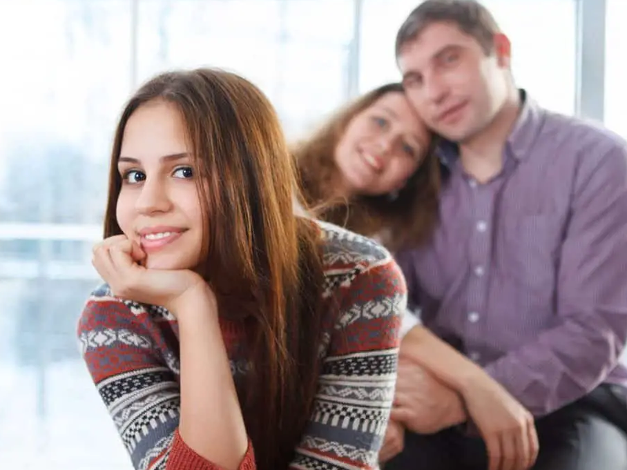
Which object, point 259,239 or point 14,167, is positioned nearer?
point 259,239

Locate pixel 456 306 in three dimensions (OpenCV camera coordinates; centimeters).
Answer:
(26, 13, 135)

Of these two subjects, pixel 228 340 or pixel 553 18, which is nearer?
pixel 228 340

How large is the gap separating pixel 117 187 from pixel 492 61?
27.9 inches

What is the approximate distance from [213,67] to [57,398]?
955 millimetres

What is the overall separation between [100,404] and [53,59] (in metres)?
0.77

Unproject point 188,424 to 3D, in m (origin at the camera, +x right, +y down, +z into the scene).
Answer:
(-0.15, 0.23, 0.92)

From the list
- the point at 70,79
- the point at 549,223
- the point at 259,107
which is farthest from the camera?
the point at 70,79

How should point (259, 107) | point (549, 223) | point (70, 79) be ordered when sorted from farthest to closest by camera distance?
point (70, 79) → point (549, 223) → point (259, 107)

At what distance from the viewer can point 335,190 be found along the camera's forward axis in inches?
53.1

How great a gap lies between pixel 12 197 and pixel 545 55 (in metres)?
1.16

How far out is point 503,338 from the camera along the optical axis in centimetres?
133

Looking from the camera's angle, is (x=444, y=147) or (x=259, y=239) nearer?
(x=259, y=239)

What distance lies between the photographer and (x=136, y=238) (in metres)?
0.99

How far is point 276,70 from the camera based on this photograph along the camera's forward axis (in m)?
1.53

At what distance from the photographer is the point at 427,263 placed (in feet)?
4.49

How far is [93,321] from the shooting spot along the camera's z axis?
1.03 metres

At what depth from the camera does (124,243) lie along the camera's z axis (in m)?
0.99

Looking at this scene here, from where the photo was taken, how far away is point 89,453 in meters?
1.62

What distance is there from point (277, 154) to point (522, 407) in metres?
0.66

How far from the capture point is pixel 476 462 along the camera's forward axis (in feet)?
4.30

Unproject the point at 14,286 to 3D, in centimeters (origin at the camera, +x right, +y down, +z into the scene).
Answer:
(-67, 12, 168)

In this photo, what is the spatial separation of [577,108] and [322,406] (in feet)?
2.63
